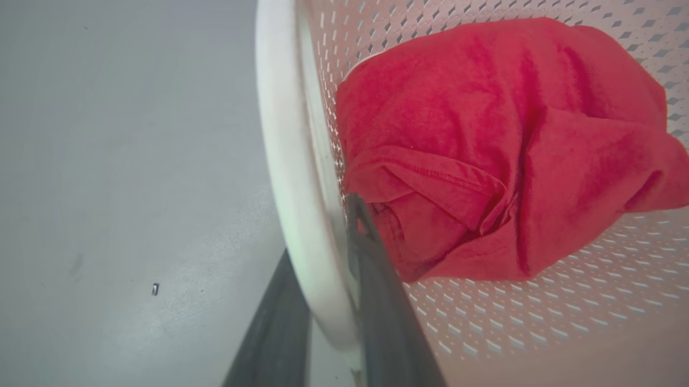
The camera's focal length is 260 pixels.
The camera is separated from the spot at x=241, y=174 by 24.4 centimetres.
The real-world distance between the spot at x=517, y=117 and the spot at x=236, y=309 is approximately 28.2 centimetres.
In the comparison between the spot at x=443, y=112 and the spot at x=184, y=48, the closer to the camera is the spot at x=443, y=112.
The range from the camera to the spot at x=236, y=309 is 23.8 centimetres.
